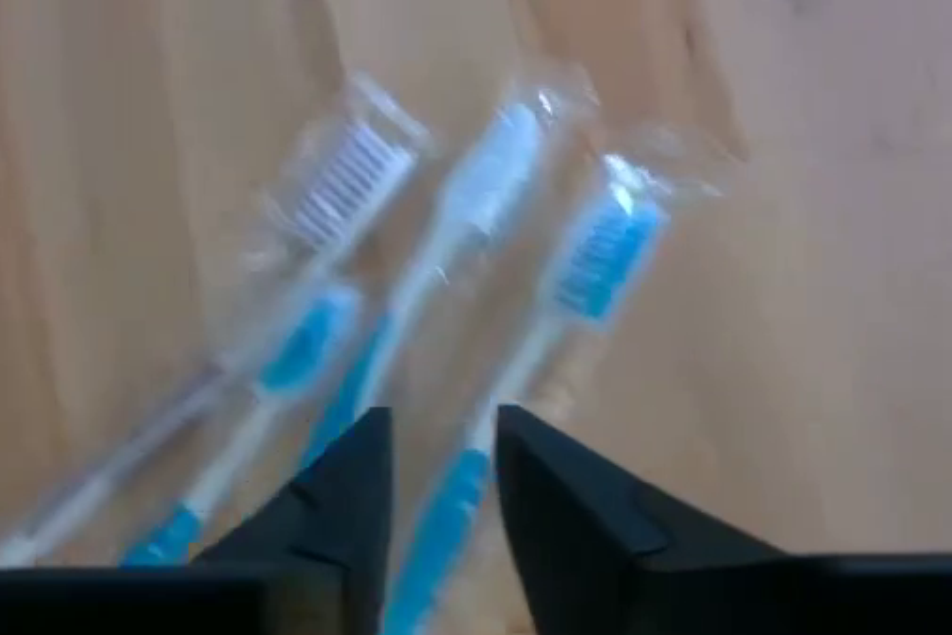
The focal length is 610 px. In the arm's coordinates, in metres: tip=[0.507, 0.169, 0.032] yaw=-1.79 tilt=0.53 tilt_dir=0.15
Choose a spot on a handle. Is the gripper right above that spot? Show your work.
Handle: at (443, 528)
Where the gripper would land: (471, 432)
Error right in the picture ≈ -0.006 m
Error up in the picture ≈ -0.022 m
Picture right, in the arm's axes = (cos(yaw), sin(yaw)) = (cos(-1.79), sin(-1.79)) = (-0.217, -0.976)
Picture up, in the arm's axes = (-sin(yaw), cos(yaw)) = (0.976, -0.217)
Move = error right · picture right + error up · picture up = -0.006 · (-0.217, -0.976) + (-0.022) · (0.976, -0.217) = (-0.020, 0.011) m
Goal = tip + move = (0.507, 0.169) + (-0.020, 0.011) = (0.487, 0.180) m
Distance to move = √((-0.020)² + 0.011²) = 0.023 m
Lined up (within 0.02 m)? 0.023 ≥ 0.02, so no
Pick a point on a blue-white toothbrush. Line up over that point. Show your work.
Blue-white toothbrush: at (489, 181)
Where the gripper would land: (471, 432)
Error right in the picture ≈ 0.005 m
Error up in the picture ≈ 0.059 m
Picture right, in the arm's axes = (cos(yaw), sin(yaw)) = (cos(-1.79), sin(-1.79)) = (-0.217, -0.976)
Picture up, in the arm's axes = (-sin(yaw), cos(yaw)) = (0.976, -0.217)
Move = error right · picture right + error up · picture up = 0.005 · (-0.217, -0.976) + 0.059 · (0.976, -0.217) = (0.056, -0.018) m
Goal = tip + move = (0.507, 0.169) + (0.056, -0.018) = (0.563, 0.151) m
Distance to move = √(0.056² + (-0.018)²) = 0.059 m
Lined up already (within 0.02 m)? 0.059 ≥ 0.02, so no
